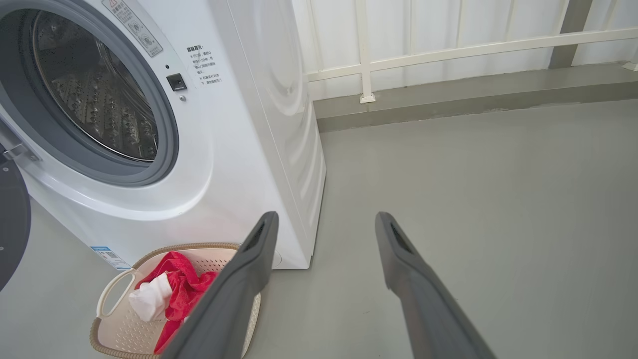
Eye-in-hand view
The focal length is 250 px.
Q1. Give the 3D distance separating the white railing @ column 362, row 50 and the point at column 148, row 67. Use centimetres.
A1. 102.1

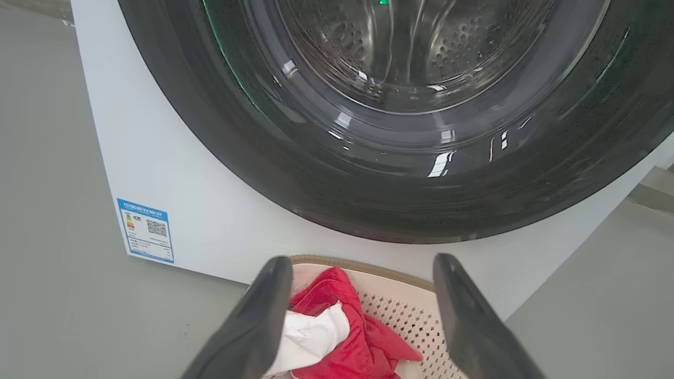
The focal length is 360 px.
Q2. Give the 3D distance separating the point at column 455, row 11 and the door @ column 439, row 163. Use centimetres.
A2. 14.3

